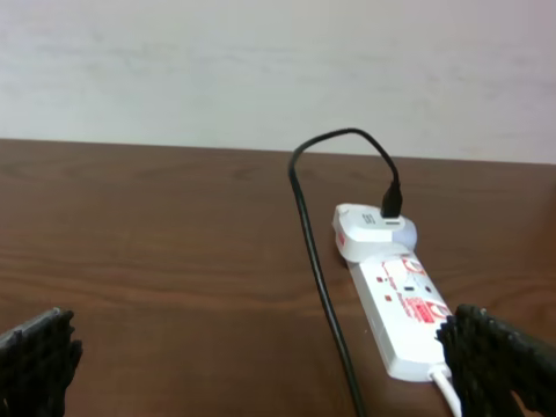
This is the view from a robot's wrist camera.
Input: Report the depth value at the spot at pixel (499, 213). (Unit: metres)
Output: ~0.500 metres
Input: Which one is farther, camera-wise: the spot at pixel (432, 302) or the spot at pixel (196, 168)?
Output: The spot at pixel (196, 168)
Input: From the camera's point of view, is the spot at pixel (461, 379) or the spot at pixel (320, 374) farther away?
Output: The spot at pixel (320, 374)
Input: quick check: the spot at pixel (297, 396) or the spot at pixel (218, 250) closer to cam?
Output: The spot at pixel (297, 396)
